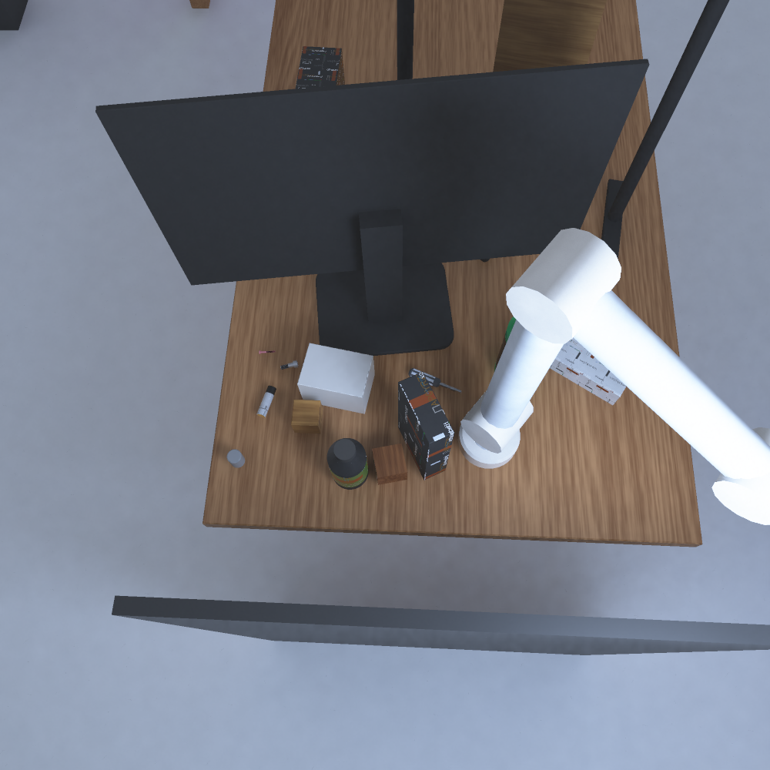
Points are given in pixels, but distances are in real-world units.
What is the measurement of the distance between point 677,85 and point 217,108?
0.605 m

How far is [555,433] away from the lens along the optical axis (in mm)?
1077

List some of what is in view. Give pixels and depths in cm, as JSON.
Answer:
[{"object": "battery", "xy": [266, 401], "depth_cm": 109.0}, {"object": "cylinder", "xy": [236, 458], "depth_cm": 104.0}]

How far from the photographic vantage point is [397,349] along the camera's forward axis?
112.3 centimetres

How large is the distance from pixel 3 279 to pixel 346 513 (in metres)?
1.600

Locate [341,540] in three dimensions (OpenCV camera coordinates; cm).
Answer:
(-11.2, 39.9, 178.8)

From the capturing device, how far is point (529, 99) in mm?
744

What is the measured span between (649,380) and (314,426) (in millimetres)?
541

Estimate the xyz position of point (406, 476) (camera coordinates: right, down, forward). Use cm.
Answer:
(3.1, 13.6, 103.4)

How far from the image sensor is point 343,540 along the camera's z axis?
5.862ft

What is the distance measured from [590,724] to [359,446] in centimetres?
108.3

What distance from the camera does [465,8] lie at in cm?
141.2

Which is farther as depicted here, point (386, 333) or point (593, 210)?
point (593, 210)

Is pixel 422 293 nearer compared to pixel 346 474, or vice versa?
pixel 346 474

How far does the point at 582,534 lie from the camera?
1019mm

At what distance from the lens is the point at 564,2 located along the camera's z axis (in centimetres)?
84.0

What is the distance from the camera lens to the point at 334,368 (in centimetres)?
104.2

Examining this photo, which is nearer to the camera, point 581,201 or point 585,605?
point 581,201
